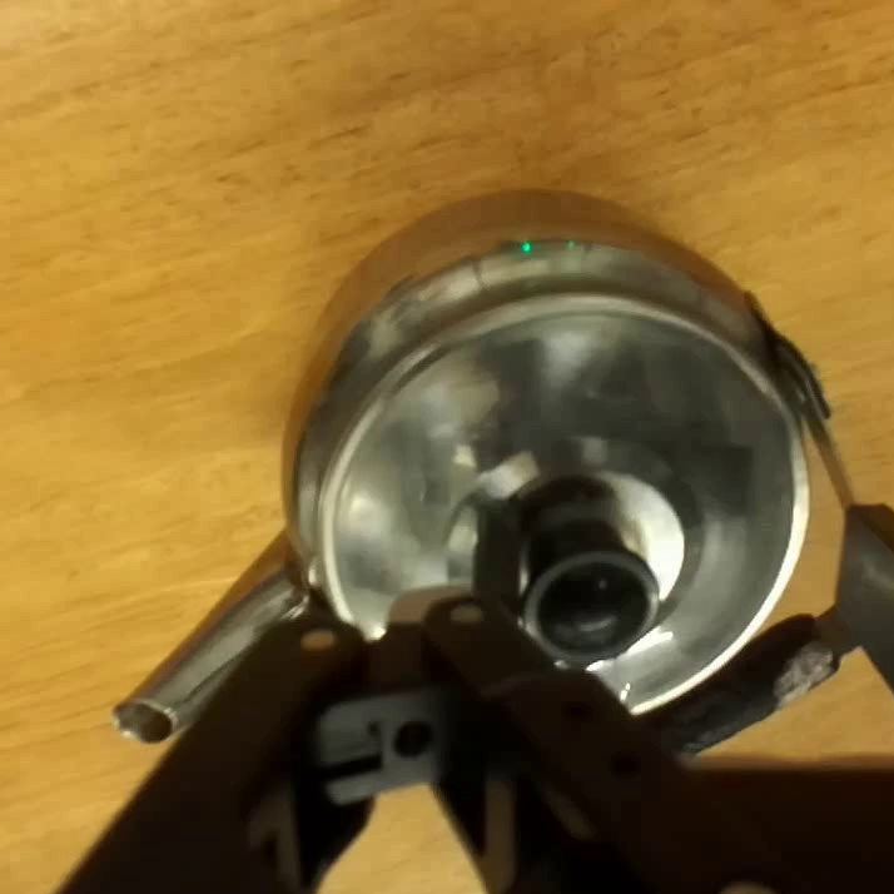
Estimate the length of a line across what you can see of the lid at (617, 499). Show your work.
True span ~ 8.9 cm
Edge pixels: (350, 423), (798, 551)
Apparent span = sqrt((798 - 350)**2 + (551 - 423)**2) = 466 px
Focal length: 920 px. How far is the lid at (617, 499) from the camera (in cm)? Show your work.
Distance from the camera = focal length * true span / apparent span = 920 * 8.9 / 466 = 17.6 cm
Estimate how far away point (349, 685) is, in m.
0.11
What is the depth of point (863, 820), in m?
0.09
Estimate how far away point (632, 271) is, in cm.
16.5
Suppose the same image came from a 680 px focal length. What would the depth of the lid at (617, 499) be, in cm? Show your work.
Distance from the camera = focal length * true span / apparent span = 680 * 8.9 / 466 = 13.0 cm
